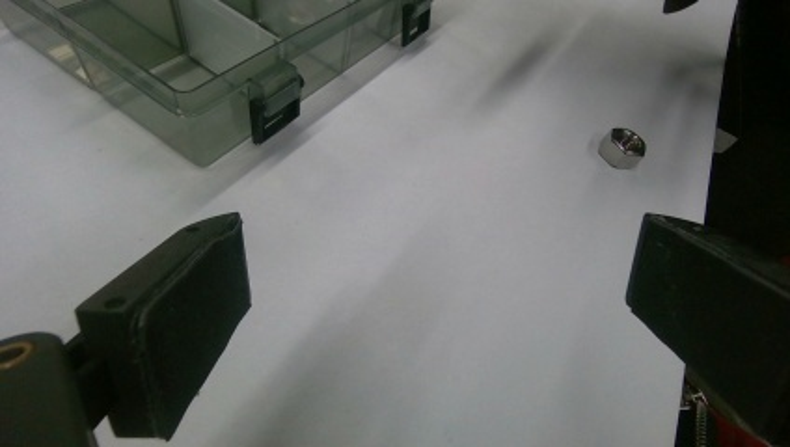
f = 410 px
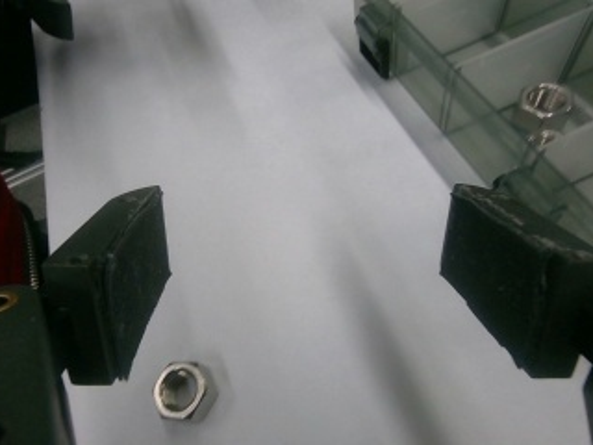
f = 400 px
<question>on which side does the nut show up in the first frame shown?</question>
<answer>Right</answer>
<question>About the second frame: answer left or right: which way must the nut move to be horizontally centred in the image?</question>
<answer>Right</answer>
